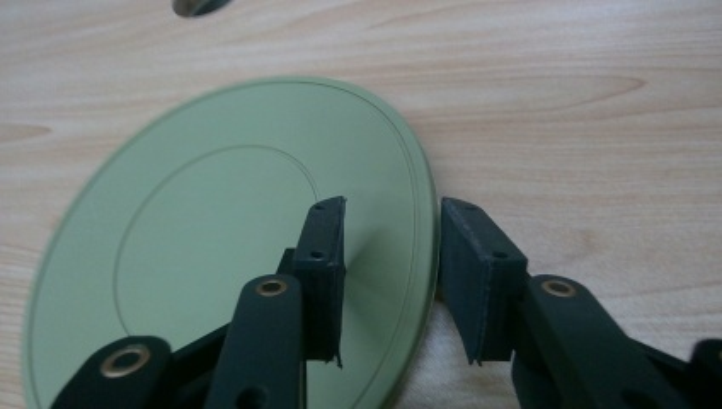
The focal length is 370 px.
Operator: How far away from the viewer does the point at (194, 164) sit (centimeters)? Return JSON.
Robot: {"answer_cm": 15.5}
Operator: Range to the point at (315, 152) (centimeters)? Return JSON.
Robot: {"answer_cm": 14.4}
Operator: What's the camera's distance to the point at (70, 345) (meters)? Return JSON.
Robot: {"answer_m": 0.131}
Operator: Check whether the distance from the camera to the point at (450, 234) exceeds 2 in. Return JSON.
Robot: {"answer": true}
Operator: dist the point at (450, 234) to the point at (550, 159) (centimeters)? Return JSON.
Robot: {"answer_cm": 6.3}
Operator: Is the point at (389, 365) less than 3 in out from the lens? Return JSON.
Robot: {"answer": false}
